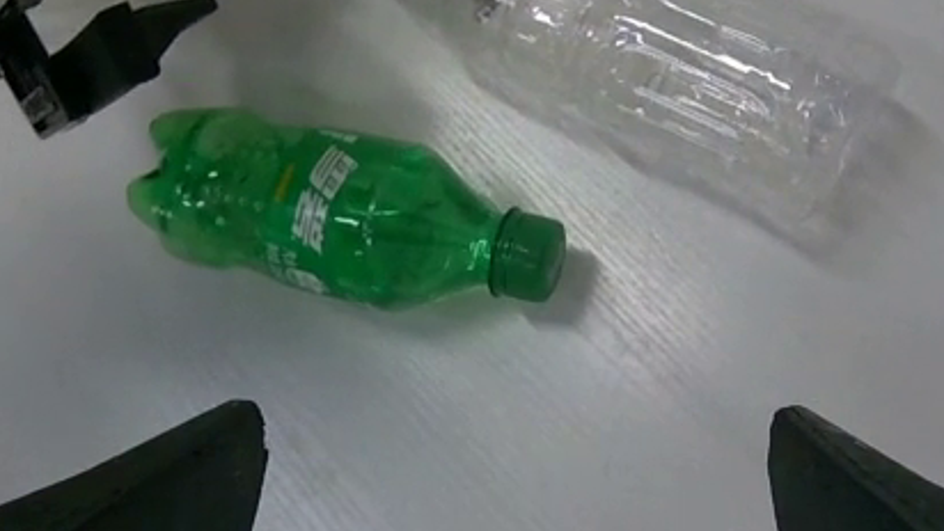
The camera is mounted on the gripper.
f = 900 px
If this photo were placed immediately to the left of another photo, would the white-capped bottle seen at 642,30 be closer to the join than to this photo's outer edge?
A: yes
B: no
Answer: A
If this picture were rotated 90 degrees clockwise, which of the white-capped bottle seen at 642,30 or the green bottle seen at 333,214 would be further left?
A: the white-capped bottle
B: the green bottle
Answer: B
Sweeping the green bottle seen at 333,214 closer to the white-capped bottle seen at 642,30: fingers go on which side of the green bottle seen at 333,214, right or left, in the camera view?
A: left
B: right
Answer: A
